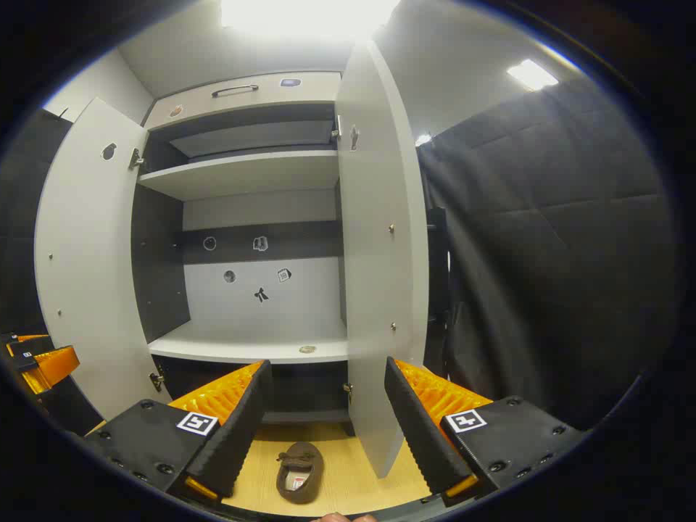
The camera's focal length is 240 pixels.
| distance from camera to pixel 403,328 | 17.1 cm. |
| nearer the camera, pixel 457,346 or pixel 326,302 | Pixel 326,302. |
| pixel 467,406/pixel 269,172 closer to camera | Pixel 467,406. |
